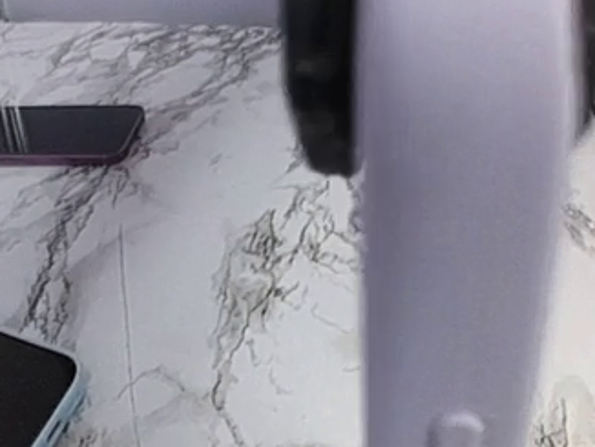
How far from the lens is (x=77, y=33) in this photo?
0.61m

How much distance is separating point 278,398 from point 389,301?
213mm

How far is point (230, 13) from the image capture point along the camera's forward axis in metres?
0.68

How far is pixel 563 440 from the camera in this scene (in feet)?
0.72

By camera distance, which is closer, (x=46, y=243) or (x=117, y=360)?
(x=117, y=360)

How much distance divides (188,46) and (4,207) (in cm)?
26.7

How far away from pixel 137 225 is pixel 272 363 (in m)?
0.13

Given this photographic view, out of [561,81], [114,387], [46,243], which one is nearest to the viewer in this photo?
[561,81]

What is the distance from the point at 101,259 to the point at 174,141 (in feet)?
0.41

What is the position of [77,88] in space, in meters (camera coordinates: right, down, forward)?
(-0.188, -0.111, 0.493)

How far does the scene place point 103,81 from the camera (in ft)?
1.65

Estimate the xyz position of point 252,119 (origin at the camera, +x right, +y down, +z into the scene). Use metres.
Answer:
(-0.033, -0.074, 0.436)

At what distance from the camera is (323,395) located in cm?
24.6

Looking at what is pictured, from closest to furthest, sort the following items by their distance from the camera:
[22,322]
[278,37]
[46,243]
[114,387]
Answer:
[114,387] < [22,322] < [46,243] < [278,37]

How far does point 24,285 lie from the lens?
302 mm

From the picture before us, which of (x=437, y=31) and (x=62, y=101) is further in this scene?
(x=62, y=101)

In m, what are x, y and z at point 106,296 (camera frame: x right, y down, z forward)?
(-0.095, 0.036, 0.296)

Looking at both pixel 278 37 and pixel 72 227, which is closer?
pixel 72 227

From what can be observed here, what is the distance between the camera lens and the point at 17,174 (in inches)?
15.29

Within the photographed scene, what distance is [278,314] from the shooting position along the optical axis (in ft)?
0.93

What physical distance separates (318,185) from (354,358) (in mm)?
134

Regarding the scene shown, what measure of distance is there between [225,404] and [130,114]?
25.9cm

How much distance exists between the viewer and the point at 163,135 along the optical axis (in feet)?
1.38
